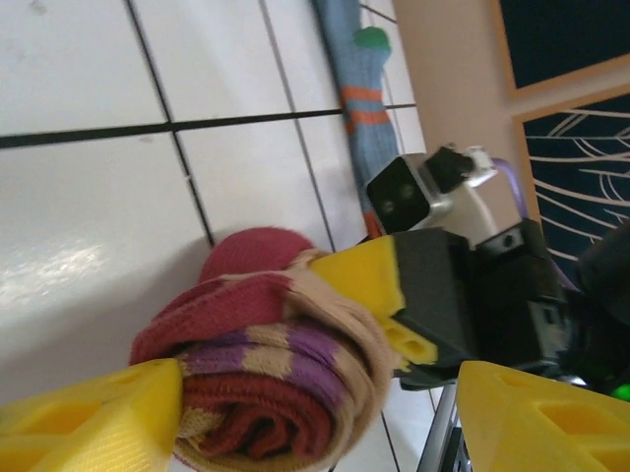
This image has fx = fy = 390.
Looking at the point at (x=132, y=206) and the rolled sock at (x=267, y=365), the one further back is the point at (x=132, y=206).
In the real scene, the point at (x=475, y=394) and the rolled sock at (x=267, y=365) are separated by 5 cm, point to point.
When the point at (x=287, y=188) and the point at (x=600, y=206) are compared by camera distance, the farther is the point at (x=600, y=206).
